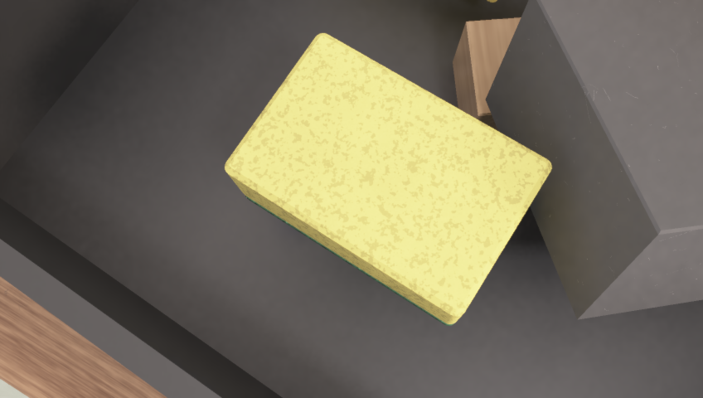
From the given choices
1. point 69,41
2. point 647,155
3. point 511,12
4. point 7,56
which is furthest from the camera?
point 511,12

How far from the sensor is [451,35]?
0.359m

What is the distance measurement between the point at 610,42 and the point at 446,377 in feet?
0.532

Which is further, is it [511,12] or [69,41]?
[511,12]

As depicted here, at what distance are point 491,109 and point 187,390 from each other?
0.539ft

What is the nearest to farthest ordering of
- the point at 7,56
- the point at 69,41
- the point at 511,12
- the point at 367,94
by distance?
1. the point at 367,94
2. the point at 7,56
3. the point at 69,41
4. the point at 511,12

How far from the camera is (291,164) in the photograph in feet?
0.774

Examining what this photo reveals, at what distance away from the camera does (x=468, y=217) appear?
0.747ft

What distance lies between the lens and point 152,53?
14.05 inches

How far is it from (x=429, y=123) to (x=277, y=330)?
0.137m

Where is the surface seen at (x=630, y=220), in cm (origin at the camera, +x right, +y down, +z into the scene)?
(8.2, 0.6, 21.0)

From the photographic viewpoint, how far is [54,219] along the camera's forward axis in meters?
0.337

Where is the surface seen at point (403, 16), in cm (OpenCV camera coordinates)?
(2.6, -9.3, 36.2)

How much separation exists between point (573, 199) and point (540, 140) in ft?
0.091

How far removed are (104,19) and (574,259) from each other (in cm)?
24.7

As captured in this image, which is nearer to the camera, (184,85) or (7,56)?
(7,56)

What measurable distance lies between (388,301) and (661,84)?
0.503ft

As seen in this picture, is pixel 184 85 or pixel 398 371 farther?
pixel 184 85

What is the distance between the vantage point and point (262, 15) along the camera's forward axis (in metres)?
0.362

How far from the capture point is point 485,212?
0.747 feet

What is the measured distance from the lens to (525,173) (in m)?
0.230

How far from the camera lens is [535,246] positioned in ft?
1.098

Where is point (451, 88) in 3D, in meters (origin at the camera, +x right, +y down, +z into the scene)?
(0.050, -0.055, 0.353)
